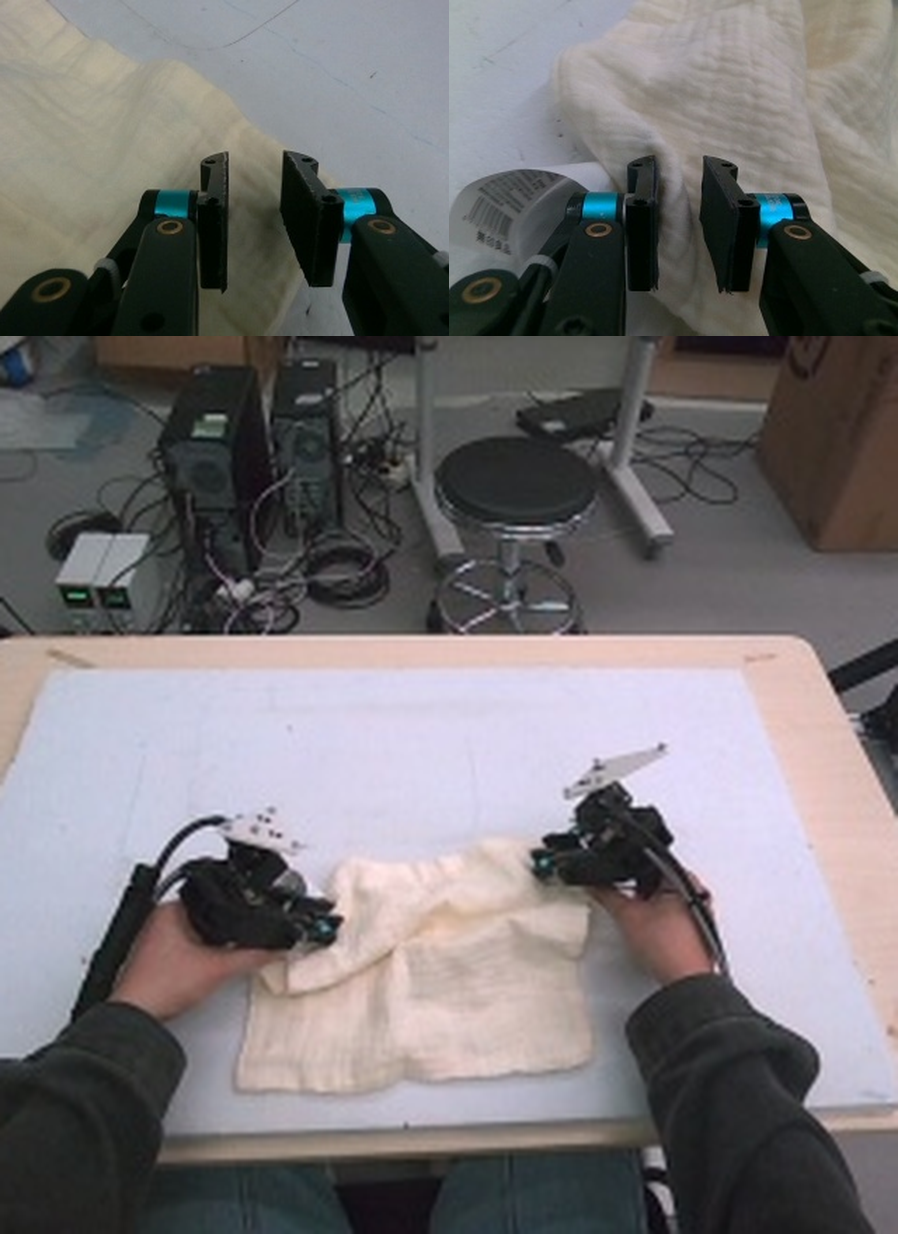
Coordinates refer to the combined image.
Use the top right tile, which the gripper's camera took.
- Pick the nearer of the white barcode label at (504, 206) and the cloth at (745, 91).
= white barcode label
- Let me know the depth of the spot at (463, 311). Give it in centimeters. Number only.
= 4.9
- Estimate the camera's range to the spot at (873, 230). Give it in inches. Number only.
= 5.0
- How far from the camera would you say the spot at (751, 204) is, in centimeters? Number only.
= 7.5
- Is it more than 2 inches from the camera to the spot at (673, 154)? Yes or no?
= Yes.
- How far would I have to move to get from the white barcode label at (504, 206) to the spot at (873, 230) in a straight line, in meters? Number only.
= 0.134
